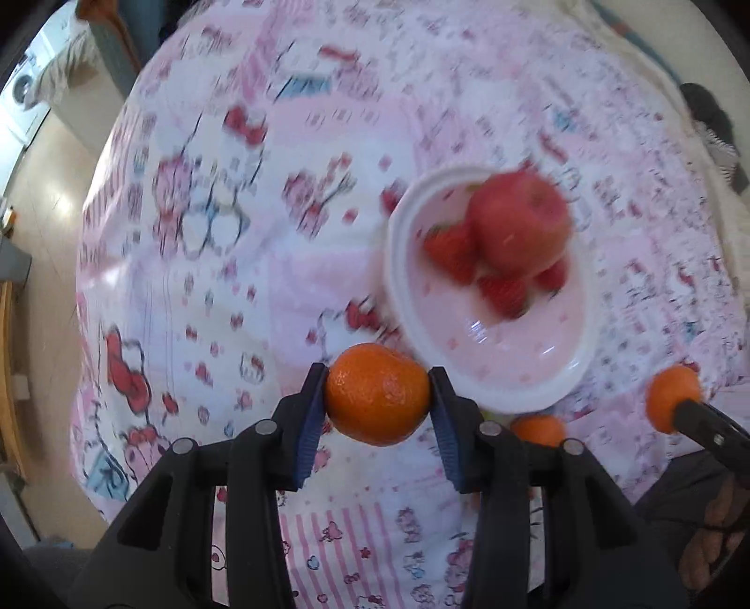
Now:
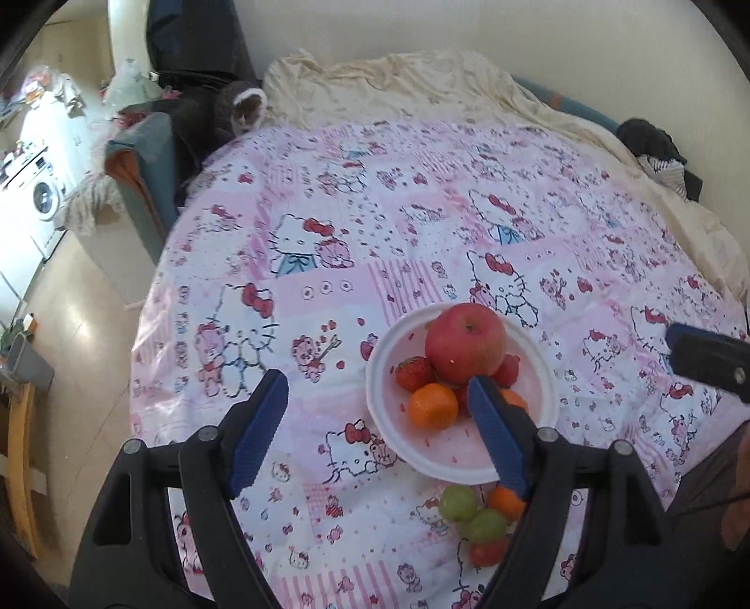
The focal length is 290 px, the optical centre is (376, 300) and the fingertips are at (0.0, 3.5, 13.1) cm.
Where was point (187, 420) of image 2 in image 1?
[133, 293]
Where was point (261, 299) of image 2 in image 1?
[250, 127]
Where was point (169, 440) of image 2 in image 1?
[110, 327]
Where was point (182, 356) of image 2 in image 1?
[135, 205]
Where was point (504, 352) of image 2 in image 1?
[565, 246]
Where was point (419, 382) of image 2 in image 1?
[459, 256]
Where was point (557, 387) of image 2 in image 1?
[598, 309]
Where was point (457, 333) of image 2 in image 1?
[520, 202]
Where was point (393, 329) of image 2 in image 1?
[429, 180]
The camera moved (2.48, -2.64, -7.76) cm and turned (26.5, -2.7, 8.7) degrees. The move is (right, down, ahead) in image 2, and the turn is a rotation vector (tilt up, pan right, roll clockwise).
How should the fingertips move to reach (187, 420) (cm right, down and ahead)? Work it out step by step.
Same point in image 1: (133, 293)
Lens distortion: too large to triangulate
Depth ≈ 20.8 cm
Right of the camera ≈ -17.4 cm
Down from the camera ≈ 11.1 cm
From the fingertips = (right, down, depth) − fingertips = (-17.4, 11.1, 20.8) − (0.0, 3.5, 13.1) = (-17.4, 7.6, 7.7) cm
Between the fingers? no
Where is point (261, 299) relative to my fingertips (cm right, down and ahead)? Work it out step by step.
Same point in image 1: (250, 127)
Lens distortion: too large to triangulate
Depth ≈ 31.2 cm
Right of the camera ≈ -13.1 cm
Down from the camera ≈ -0.1 cm
From the fingertips = (right, down, depth) − fingertips = (-13.1, -0.1, 31.2) − (0.0, 3.5, 13.1) = (-13.1, -3.6, 18.1) cm
Between the fingers? no
